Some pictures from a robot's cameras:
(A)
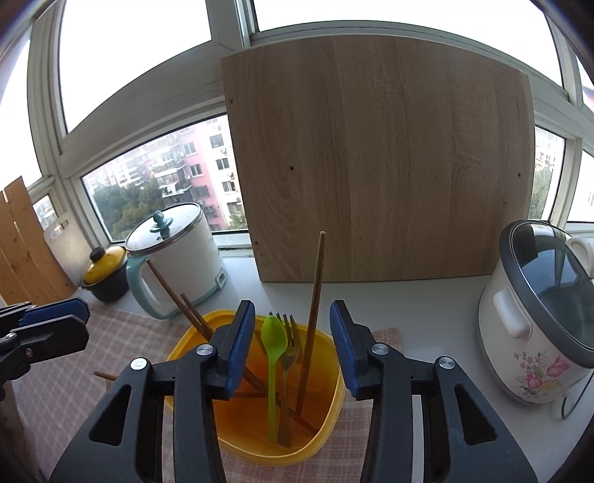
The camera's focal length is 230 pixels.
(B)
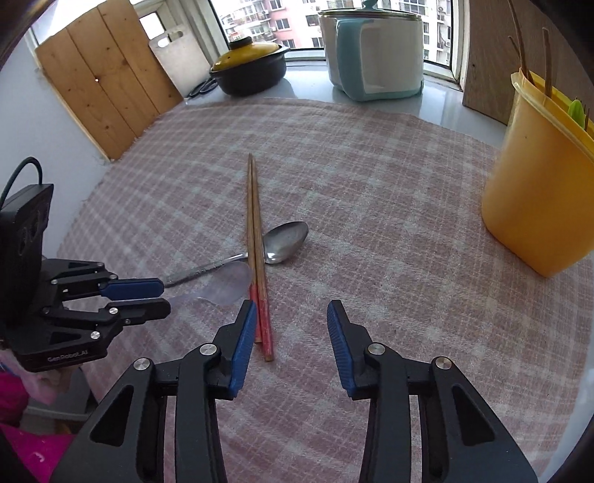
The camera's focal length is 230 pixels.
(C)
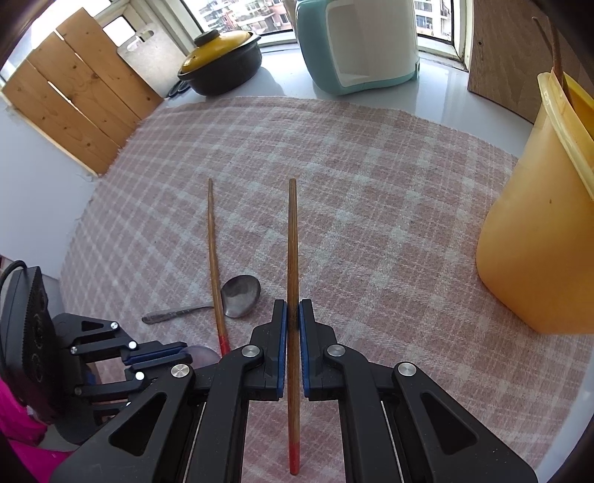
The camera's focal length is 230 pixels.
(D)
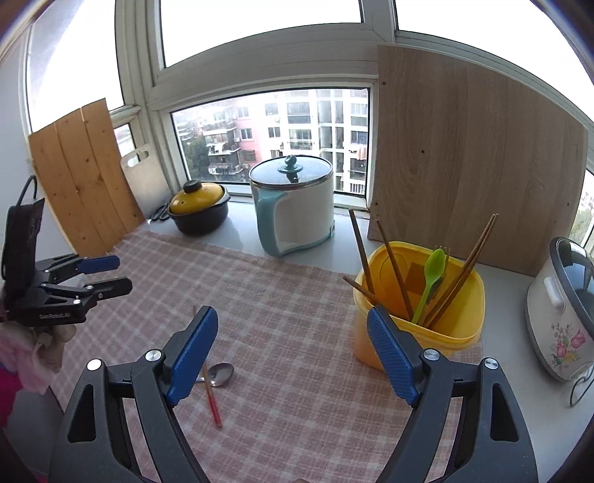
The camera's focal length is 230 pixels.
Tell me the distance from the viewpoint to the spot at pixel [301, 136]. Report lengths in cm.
54.6 centimetres.
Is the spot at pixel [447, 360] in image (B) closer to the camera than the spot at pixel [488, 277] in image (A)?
Yep.
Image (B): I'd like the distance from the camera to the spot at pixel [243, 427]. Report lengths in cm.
13.1 centimetres.
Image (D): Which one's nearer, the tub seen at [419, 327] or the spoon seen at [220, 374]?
The tub.
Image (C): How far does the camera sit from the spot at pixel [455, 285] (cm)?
13.7 centimetres.
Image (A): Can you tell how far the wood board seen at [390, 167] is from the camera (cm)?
29.7 centimetres.
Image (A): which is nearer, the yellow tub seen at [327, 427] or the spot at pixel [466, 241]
The yellow tub seen at [327, 427].
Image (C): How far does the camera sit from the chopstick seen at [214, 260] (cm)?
20.5 centimetres.
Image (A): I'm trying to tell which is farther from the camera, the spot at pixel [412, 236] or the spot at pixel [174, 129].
The spot at pixel [174, 129].
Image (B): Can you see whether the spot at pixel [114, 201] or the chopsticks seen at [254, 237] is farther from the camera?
The spot at pixel [114, 201].
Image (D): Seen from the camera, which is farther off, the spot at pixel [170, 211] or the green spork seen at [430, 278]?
The spot at pixel [170, 211].
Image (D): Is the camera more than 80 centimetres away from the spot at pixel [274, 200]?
Nope.
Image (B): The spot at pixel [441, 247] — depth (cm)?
16.3 centimetres.
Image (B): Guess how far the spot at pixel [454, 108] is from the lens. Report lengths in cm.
25.3 centimetres.
